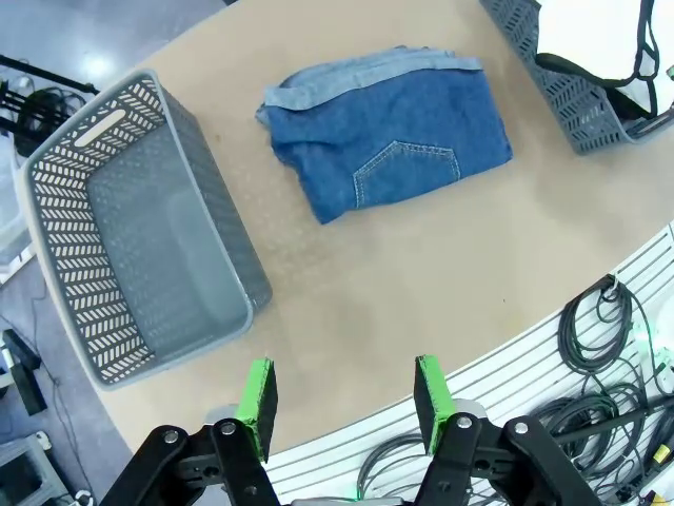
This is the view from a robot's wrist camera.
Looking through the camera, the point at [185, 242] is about 47 cm away.
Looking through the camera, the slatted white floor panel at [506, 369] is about 59 cm away.
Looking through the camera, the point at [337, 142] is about 41 cm away.
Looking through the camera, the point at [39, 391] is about 148 cm away.
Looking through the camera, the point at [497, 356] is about 59 cm away.
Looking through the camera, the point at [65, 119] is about 140 cm away.
